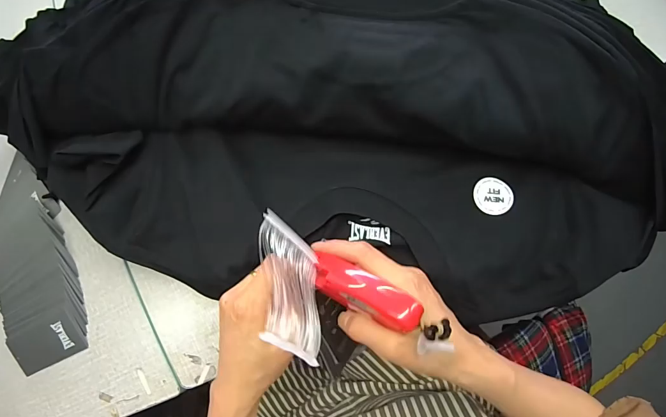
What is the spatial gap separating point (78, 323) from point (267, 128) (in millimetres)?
304

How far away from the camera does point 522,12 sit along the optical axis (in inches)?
12.11

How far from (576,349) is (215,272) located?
0.656m

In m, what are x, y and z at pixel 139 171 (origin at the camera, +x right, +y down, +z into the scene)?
(-0.183, -0.039, 0.344)

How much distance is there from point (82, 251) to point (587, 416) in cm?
57.3

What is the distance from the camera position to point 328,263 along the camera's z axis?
11.67 inches

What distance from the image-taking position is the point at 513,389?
0.275 m

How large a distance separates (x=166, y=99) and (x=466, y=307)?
0.339 meters

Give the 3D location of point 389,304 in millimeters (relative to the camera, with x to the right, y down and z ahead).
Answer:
(40, 66, 267)

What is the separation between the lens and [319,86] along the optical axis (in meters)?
0.333

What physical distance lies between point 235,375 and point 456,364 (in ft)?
0.561

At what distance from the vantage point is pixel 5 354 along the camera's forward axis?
1.202 ft

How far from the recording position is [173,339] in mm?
369

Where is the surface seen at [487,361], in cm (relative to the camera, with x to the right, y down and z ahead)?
(12.6, 11.7, 28.0)

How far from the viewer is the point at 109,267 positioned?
1.267 ft

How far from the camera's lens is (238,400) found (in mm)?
279

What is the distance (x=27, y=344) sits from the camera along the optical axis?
0.357m
